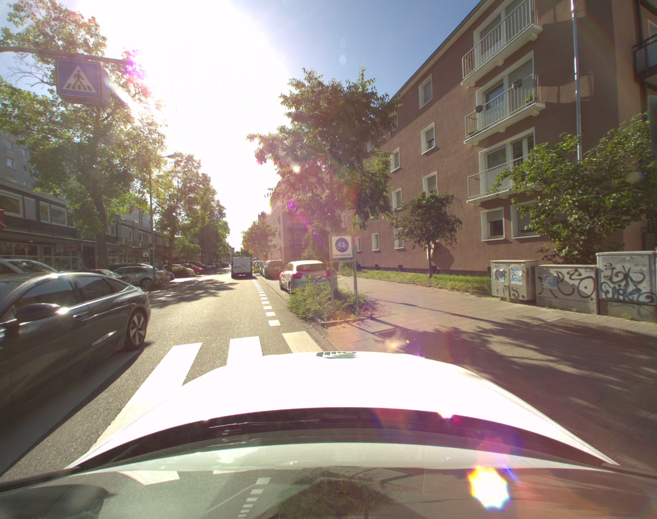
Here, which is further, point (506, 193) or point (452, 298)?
point (506, 193)

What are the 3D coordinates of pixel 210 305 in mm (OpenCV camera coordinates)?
(-4262, 1618, 8557)

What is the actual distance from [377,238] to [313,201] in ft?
44.2

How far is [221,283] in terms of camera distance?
56.6 ft

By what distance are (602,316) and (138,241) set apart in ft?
152

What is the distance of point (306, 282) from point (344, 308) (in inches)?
82.1

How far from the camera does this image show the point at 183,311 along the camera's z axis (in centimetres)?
761

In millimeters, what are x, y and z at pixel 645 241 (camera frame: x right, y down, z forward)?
(9691, -511, 7614)

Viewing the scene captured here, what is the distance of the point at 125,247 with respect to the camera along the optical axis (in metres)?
27.0

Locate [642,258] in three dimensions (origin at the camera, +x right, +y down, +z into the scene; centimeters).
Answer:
(579, 1, 460)

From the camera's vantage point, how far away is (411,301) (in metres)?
7.60

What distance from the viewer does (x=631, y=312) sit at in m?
4.78

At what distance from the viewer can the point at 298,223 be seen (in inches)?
1768

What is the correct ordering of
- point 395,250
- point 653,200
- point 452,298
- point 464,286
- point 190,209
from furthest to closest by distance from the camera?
point 190,209
point 395,250
point 464,286
point 452,298
point 653,200

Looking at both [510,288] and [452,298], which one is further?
[452,298]

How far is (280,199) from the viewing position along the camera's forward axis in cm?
849

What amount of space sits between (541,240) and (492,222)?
265 cm

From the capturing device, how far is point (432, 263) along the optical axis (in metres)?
12.1

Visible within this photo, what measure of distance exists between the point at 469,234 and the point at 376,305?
782 centimetres

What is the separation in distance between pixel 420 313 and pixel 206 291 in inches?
431

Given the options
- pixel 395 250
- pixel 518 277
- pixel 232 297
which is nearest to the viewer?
pixel 518 277

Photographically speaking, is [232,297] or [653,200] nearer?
[653,200]

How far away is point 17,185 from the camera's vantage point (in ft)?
54.0
